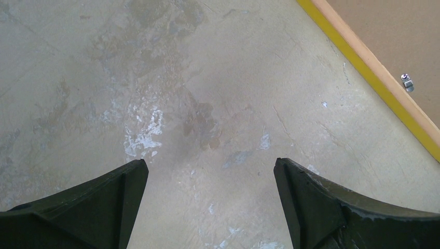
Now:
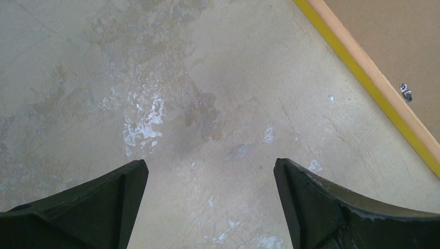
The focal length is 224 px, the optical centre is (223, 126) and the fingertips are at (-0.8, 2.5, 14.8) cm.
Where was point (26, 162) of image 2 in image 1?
[31, 175]
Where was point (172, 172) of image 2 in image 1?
[172, 181]
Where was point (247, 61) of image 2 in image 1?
[241, 72]
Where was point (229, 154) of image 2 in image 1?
[227, 161]
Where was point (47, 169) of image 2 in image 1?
[51, 182]
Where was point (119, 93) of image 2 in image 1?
[119, 105]
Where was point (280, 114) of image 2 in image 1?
[276, 121]
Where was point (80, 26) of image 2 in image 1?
[82, 43]
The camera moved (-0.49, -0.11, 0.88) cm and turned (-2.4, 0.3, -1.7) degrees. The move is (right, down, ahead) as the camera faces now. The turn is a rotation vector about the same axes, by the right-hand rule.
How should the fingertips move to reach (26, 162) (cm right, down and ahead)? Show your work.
Match in image 1: (31, 175)
Lens distortion: small
Corrected for the turn = (31, 175) rotated by (2.4, -0.3, 1.7) degrees = (29, 160)
Shift in x = 29 - 26 = 3 px, too small to triangulate
Estimated depth: about 26.2 cm
Right of the camera: about -23.4 cm
Down from the camera: about 4.2 cm
Offset = (right, down, depth) - fingertips = (-23.4, 4.2, 26.2) - (-0.8, 2.5, 14.8) = (-22.6, 1.7, 11.4) cm
Would closing now pinch that exact spot? no
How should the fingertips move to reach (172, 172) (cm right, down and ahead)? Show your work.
Match in image 1: (172, 181)
Lens distortion: small
Corrected for the turn = (172, 181) rotated by (2.4, -0.3, 1.7) degrees = (170, 170)
Shift in x = 170 - 172 = -2 px, too small to triangulate
Estimated depth: about 26.7 cm
Right of the camera = (x - centre x) * depth / focal length = (172 - 223) * 26.7 / 224 = -6.1 cm
Down from the camera = (y - centre y) * depth / focal length = (172 - 126) * 26.7 / 224 = 5.5 cm
Offset = (right, down, depth) - fingertips = (-6.1, 5.5, 26.7) - (-0.8, 2.5, 14.8) = (-5.3, 3.0, 11.9) cm
Would closing now pinch that exact spot? no
